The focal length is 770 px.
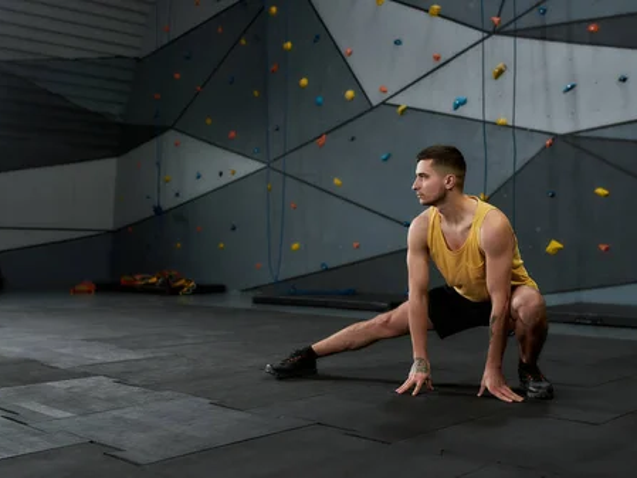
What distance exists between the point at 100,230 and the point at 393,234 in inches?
203

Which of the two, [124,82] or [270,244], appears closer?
[270,244]

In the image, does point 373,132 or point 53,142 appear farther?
point 53,142

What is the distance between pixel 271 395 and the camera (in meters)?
2.94

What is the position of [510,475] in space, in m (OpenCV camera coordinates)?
(0.47, 0.58, 1.87)

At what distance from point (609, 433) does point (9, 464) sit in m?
1.71

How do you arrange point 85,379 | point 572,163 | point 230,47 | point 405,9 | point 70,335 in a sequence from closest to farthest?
point 85,379 → point 70,335 → point 572,163 → point 405,9 → point 230,47

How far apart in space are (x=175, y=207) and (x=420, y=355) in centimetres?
748

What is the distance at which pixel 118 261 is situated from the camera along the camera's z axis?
10.9 metres

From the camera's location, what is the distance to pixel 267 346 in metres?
4.42

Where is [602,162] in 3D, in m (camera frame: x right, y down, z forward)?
(2.30, -0.62, 6.20)

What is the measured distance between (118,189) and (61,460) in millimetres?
9313

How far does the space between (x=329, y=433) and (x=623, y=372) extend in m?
1.82

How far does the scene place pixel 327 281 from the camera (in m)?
8.13

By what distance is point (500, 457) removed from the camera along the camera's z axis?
2.04 metres

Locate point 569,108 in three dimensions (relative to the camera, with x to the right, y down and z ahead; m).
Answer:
(2.09, -1.09, 6.37)

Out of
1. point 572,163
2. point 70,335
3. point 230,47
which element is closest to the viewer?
point 70,335

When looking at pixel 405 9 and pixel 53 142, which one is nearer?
pixel 405 9

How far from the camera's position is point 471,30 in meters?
6.95

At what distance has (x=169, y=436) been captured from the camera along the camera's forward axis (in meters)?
2.29

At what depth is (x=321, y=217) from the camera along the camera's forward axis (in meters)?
8.21

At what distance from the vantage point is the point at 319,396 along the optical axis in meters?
2.91

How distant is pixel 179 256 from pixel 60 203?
1977 millimetres
